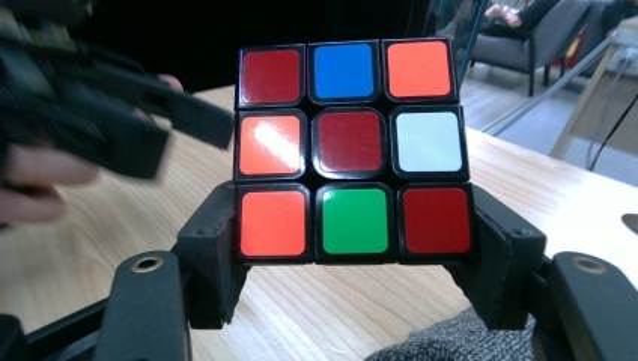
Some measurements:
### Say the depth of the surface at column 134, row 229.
25.7 cm.

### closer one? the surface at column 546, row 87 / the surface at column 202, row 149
The surface at column 202, row 149.

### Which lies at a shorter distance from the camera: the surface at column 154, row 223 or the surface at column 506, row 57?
The surface at column 154, row 223.

